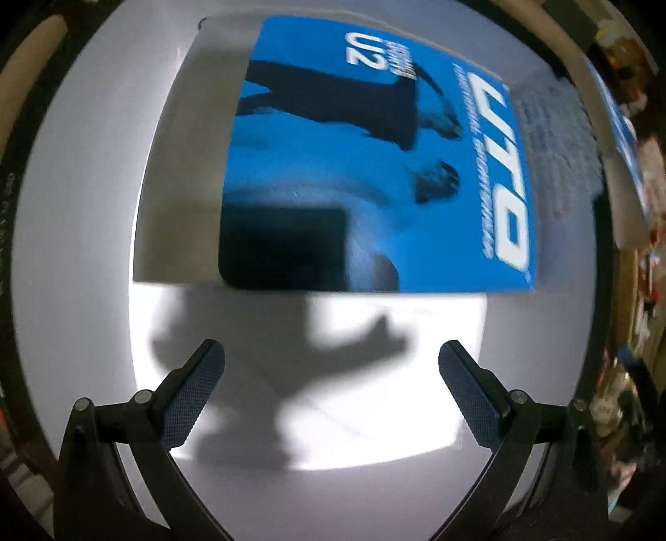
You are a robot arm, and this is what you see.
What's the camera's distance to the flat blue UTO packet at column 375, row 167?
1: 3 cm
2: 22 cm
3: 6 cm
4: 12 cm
4: 12 cm
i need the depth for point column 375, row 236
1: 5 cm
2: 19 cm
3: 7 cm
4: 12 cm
4: 12 cm
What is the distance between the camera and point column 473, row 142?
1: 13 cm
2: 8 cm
1: 13 cm
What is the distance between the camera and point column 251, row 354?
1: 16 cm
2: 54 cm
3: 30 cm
1: 16 cm
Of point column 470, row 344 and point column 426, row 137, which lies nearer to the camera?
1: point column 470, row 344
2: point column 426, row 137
2: point column 426, row 137
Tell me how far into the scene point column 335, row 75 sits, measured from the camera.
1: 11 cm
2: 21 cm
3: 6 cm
1: 11 cm
